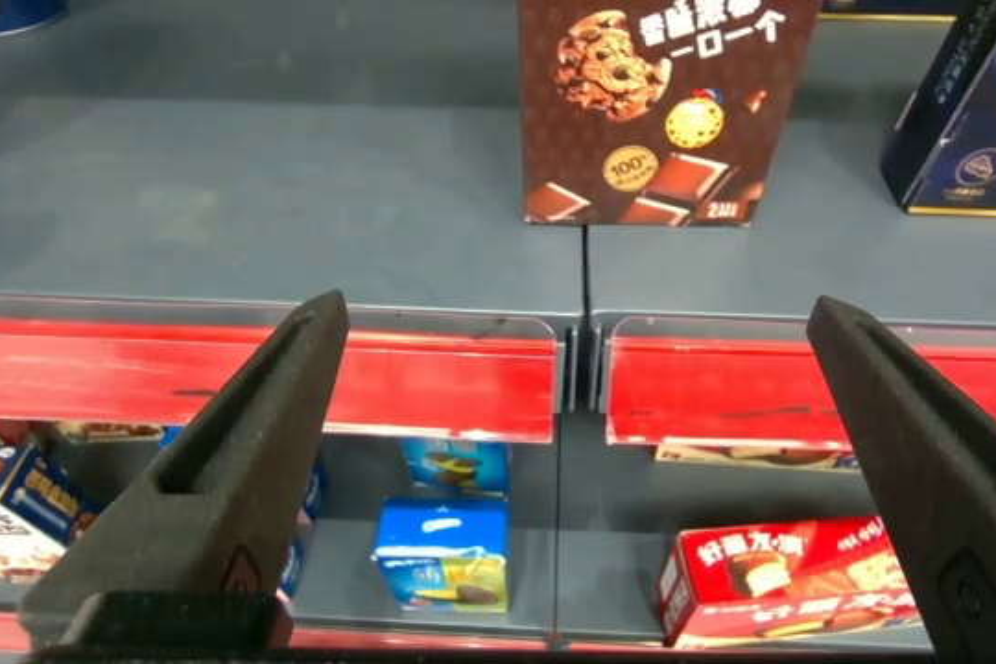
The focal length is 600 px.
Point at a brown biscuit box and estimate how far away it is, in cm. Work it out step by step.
Pixel: (663, 102)
Opposite edges: (522, 113), (786, 113)
Size in pixels = 786 − 522 = 264 px
Real size ≈ 9.3 cm
Distance = focal length × real size / size in pixels = 600 × 9.3 / 264 = 21.1 cm
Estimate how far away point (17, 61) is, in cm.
33.5
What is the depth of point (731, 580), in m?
0.471
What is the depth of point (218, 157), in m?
0.280
